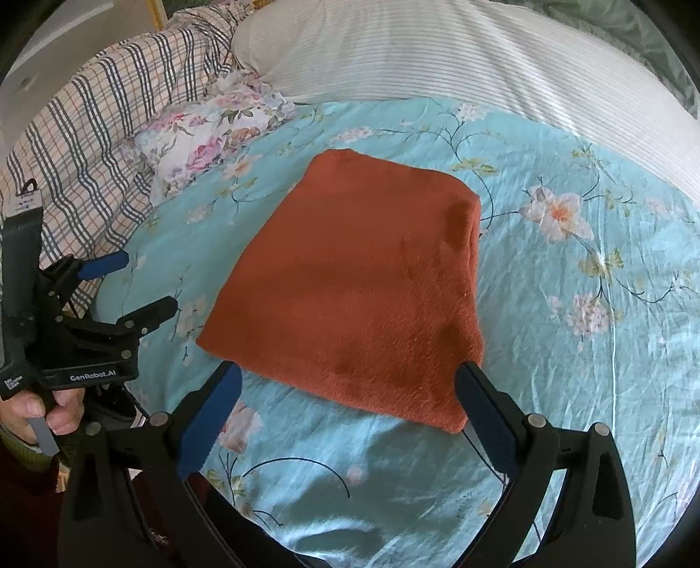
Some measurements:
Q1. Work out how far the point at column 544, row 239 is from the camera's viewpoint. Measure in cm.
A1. The depth is 23.6 cm.

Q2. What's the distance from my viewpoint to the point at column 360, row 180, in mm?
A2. It's about 307 mm away.

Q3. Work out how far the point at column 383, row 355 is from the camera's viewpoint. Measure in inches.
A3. Close to 6.9 in.

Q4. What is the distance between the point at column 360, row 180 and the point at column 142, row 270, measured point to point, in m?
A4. approx 0.377 m

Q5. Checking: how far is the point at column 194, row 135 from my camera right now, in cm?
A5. About 47.6 cm from the camera.

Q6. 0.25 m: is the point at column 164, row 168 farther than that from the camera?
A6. Yes

